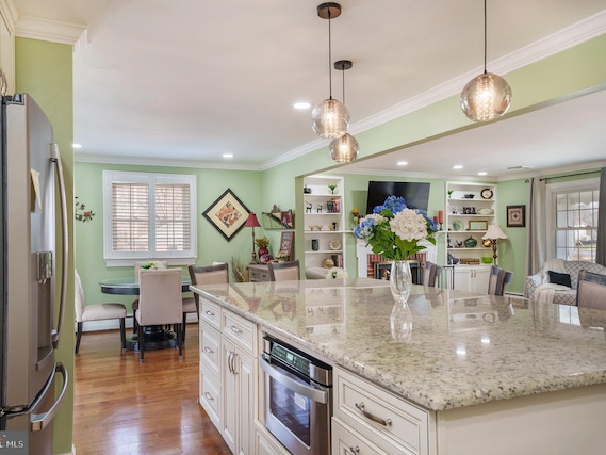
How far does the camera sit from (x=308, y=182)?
7.46m

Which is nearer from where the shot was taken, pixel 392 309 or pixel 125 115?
pixel 392 309

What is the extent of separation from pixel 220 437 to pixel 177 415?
1.70 feet

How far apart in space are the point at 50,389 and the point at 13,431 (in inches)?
14.5

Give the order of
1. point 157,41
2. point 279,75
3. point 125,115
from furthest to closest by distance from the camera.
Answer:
point 125,115, point 279,75, point 157,41

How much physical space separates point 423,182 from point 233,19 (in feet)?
21.6

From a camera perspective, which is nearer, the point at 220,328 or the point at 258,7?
the point at 258,7

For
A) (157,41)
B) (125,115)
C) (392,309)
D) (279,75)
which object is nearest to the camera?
(392,309)

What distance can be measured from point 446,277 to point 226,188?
4697 mm

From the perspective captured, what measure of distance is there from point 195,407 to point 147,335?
93.8 inches

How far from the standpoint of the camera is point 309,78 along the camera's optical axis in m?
3.28

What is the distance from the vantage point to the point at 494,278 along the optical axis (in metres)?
3.16

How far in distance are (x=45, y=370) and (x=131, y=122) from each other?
3.15 metres

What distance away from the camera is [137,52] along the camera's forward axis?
2.80 meters

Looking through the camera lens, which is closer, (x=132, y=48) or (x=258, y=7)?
(x=258, y=7)

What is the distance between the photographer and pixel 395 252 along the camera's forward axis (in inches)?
86.2

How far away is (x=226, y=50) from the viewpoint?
2779 mm

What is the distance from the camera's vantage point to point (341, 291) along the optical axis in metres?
2.95

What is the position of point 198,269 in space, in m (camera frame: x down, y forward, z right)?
(0.38, 4.01, -0.95)

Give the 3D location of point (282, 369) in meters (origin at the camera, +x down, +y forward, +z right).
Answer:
(0.58, 1.81, -0.08)

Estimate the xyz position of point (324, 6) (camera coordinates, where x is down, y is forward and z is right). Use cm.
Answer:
(-113, 226, 11)

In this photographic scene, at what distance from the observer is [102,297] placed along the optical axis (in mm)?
6292

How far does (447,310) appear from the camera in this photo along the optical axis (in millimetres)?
2152
